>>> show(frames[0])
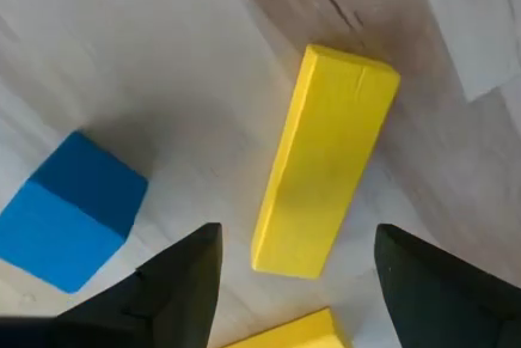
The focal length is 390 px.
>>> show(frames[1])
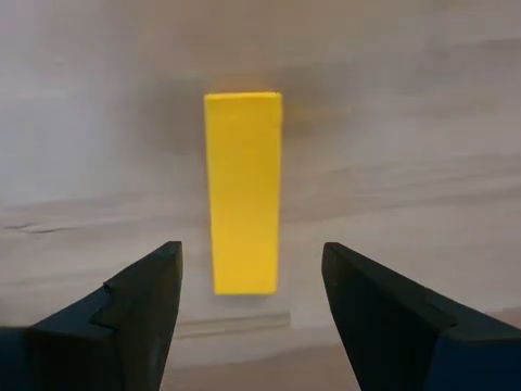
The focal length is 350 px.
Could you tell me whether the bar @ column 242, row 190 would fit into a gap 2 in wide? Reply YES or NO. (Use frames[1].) YES
